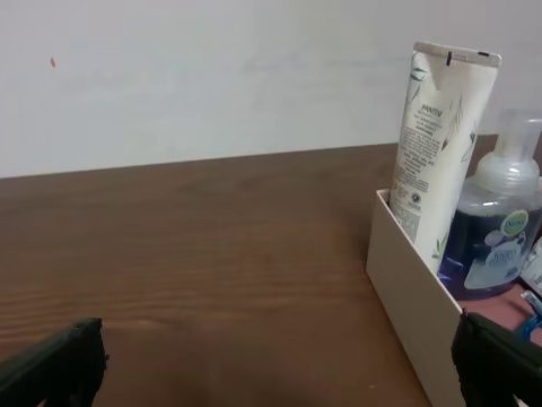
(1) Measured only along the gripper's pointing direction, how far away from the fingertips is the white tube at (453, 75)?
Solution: 0.176 meters
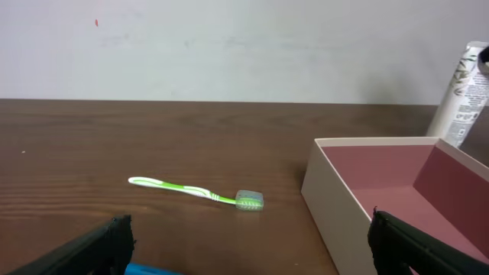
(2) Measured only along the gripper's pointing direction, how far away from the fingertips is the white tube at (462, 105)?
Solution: 0.280 meters
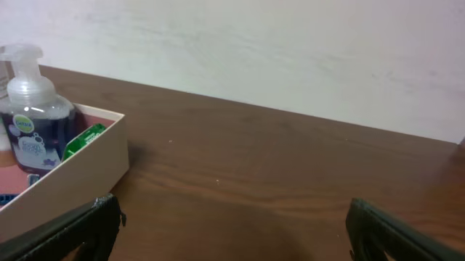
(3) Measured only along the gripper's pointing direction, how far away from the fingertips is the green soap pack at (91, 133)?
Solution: 0.165 meters
